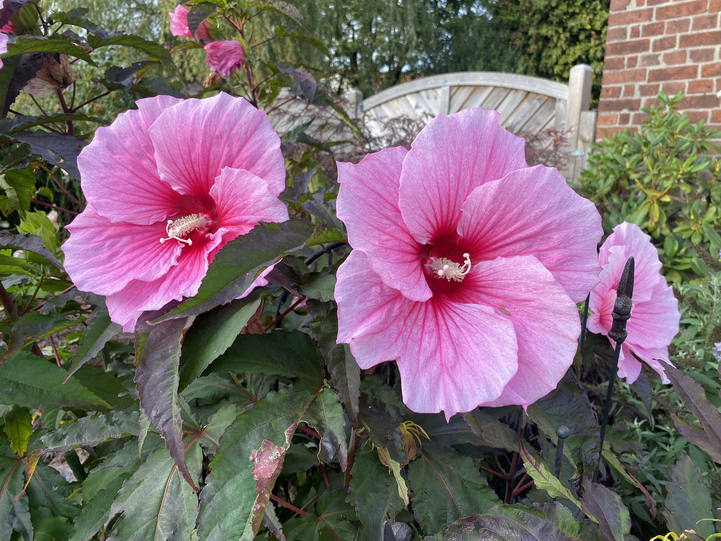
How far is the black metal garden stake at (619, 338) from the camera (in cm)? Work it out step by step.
Opposite edges: (634, 259), (599, 442)
Real size ≈ 19.8 cm
Apparent size = √((634 - 599)² + (442 - 259)²) = 186 px
Focal length ≈ 480 px
Distance from the camera = focal length · real size / apparent size = 480 · 19.8 / 186 = 51.1 cm
